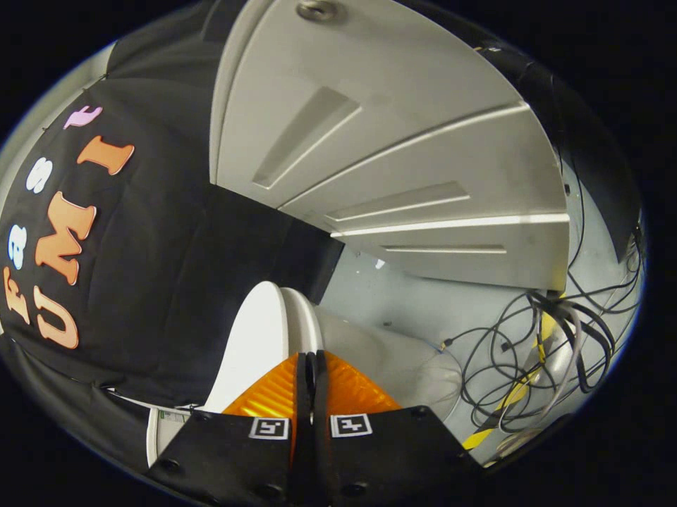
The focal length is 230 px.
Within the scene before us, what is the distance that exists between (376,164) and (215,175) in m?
0.283

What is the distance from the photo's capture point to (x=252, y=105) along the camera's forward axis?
0.439 feet

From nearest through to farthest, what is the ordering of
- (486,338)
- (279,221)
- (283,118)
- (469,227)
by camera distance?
(283,118), (469,227), (486,338), (279,221)

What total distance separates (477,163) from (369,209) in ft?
0.543

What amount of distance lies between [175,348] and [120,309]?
0.386 metres

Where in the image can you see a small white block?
(170,426)

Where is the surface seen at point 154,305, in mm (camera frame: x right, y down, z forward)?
(-865, 280, 811)

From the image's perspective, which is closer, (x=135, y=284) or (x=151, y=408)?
(x=151, y=408)

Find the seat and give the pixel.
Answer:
(304, 324)

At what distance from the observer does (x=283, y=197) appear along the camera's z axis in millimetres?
342

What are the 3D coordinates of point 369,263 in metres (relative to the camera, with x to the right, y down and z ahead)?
(0.105, 0.039, 0.777)

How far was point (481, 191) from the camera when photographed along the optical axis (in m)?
0.146

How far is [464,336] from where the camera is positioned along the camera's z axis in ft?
1.324

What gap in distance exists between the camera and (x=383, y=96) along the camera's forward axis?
0.096 m

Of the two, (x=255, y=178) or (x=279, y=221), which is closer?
(x=255, y=178)

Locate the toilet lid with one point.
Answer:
[251,345]

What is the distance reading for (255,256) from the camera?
106.6 cm

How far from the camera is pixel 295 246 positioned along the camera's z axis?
117.2cm

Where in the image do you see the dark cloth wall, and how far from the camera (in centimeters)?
(149, 282), 78.4 centimeters

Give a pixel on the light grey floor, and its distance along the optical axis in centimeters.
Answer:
(388, 289), 65.3 centimeters

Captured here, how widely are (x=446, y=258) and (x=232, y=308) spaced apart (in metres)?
1.045

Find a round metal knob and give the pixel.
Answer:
[317,9]

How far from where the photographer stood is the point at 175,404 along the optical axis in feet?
2.692
